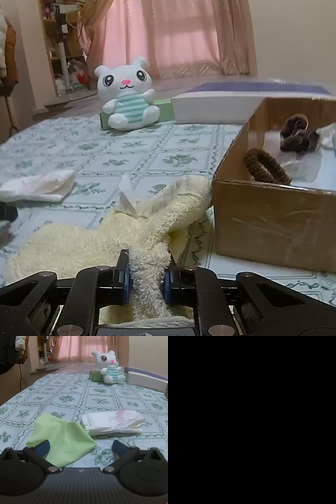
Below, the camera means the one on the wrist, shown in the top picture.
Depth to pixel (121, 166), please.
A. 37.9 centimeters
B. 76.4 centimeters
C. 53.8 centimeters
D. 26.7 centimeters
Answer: A
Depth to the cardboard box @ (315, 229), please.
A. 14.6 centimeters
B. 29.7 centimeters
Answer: A
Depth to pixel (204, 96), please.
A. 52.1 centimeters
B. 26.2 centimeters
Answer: A
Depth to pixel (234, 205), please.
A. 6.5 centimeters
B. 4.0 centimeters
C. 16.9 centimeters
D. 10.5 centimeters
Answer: C
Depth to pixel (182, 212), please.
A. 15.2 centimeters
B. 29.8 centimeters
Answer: A
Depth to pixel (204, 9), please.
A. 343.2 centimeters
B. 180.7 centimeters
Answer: B
